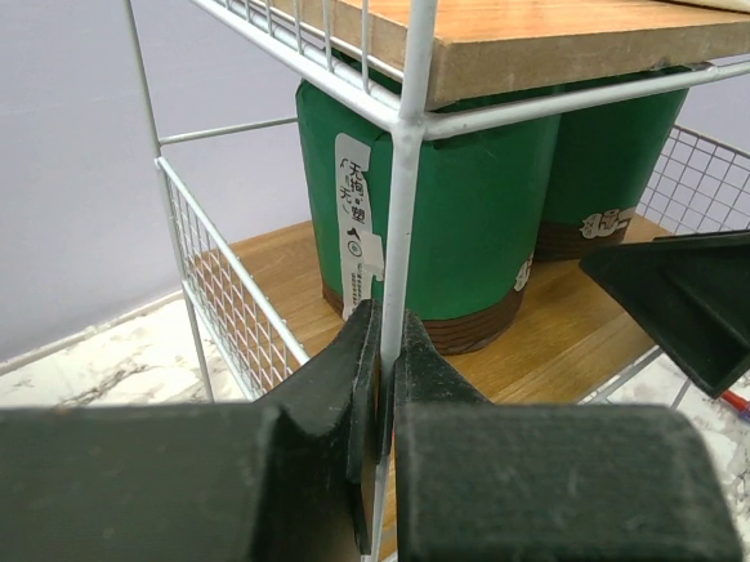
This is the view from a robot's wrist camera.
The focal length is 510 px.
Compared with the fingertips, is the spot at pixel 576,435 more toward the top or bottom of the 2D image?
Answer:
bottom
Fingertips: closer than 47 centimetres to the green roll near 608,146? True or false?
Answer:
true
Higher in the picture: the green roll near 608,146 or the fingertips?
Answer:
the green roll near 608,146
